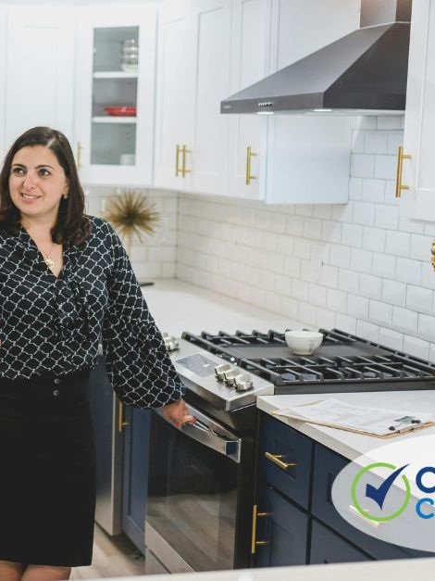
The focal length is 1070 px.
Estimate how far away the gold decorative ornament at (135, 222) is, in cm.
515.2
